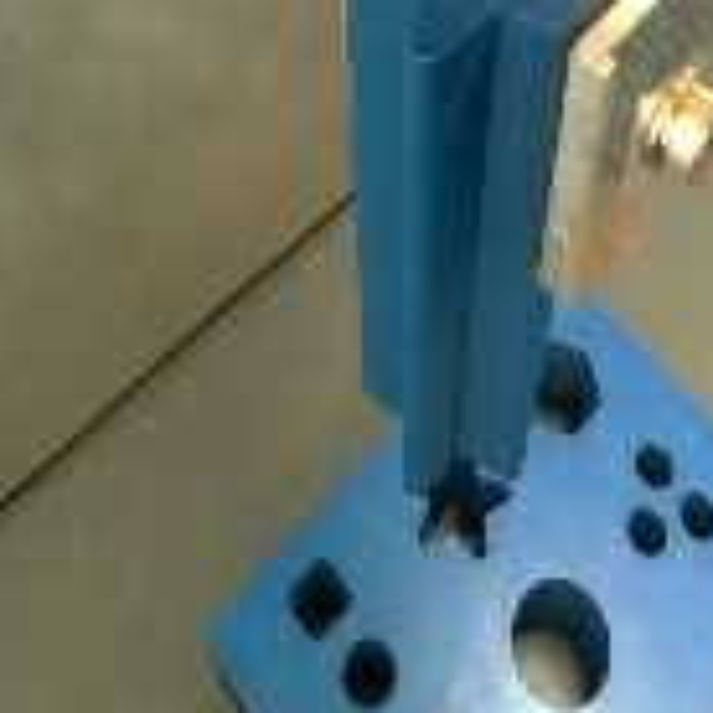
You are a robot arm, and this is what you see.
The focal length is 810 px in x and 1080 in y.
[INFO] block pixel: column 565, row 663
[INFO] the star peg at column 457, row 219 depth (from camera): 13.3 centimeters
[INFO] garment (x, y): not in this picture
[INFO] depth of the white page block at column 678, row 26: no white page block visible
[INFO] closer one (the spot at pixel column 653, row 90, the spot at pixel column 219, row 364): the spot at pixel column 653, row 90
